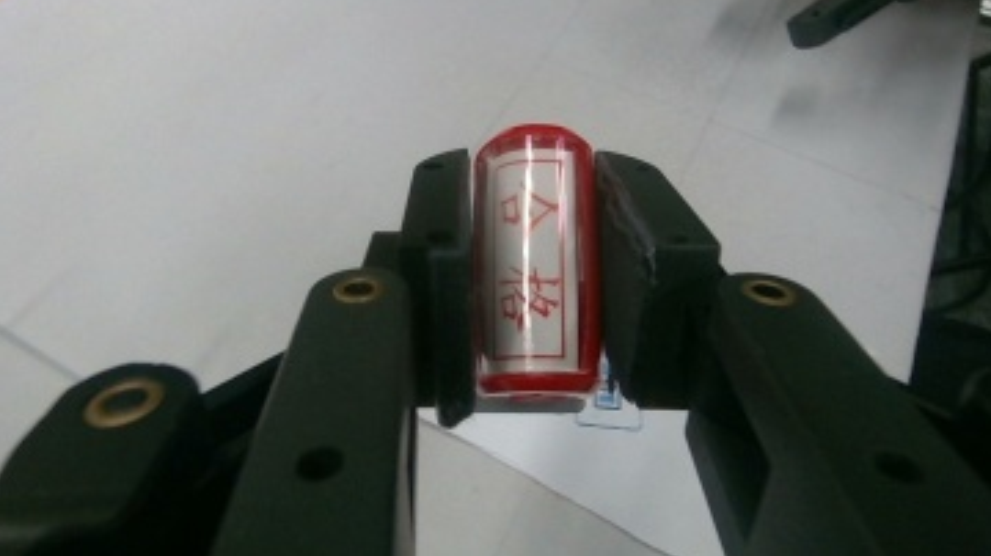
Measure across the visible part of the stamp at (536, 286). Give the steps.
Real size ≈ 4.7 cm
Endpoints: (536, 125), (536, 394)
Size in the image = 394 − 125 = 269 px
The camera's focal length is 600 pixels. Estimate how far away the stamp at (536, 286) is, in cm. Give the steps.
Depth = focal length × real size / size in the image = 600 × 4.7 / 269 = 10.5 cm
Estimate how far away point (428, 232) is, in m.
0.087
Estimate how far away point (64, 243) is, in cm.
25.8
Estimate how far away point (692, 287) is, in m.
0.084
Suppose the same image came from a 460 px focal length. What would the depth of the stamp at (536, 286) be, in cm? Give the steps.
Depth = focal length × real size / size in the image = 460 × 4.7 / 269 = 8.0 cm
